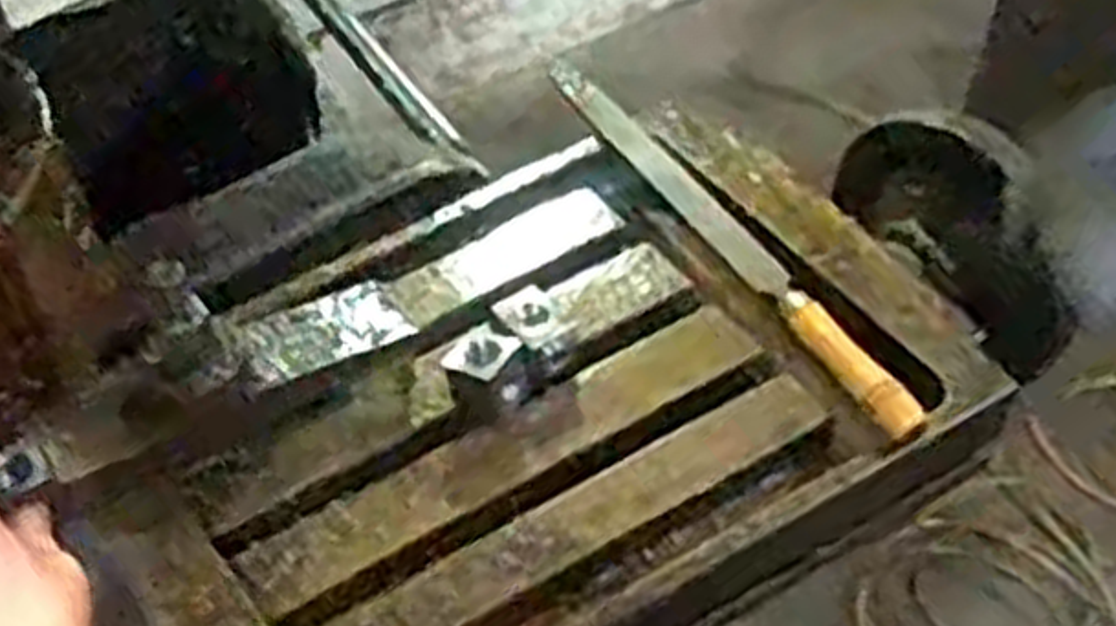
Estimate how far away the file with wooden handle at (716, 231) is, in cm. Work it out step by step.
Opposite edges: (565, 63), (916, 433)
Real size ≈ 24.1 cm
Apparent size = √((916 - 565)² + (433 - 63)²) = 510 px
Focal length ≈ 1370 px
Distance = focal length × real size / apparent size = 1370 × 24.1 / 510 = 64.7 cm
